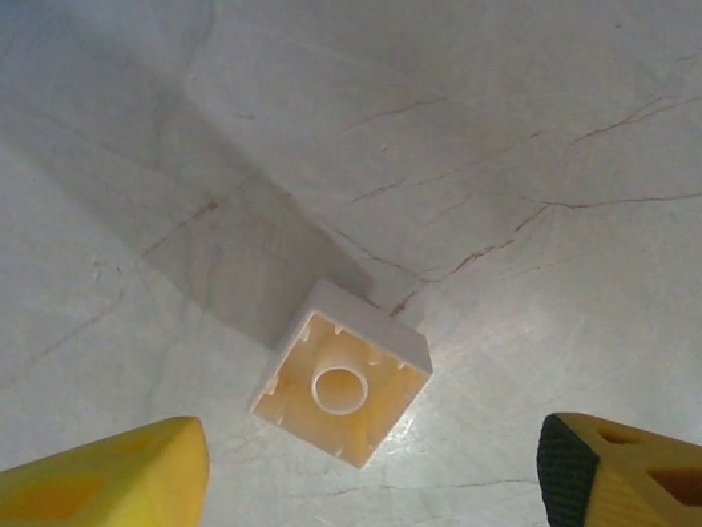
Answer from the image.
A straight line from the point at (230,238) to the upturned pale lego at (342,389) would be 47 millimetres long.
The upturned pale lego at (342,389) appears at a camera distance of 122 millimetres.
Measured from the camera, the point at (32,217) is 134 millimetres away.
The segment joining the point at (217,67) and the point at (80,208) has a length of 50 millimetres.
The range from the camera to the point at (230,238) is 133 millimetres.
The vector from the point at (555,39) to the point at (299,124) has a length of 61 millimetres.
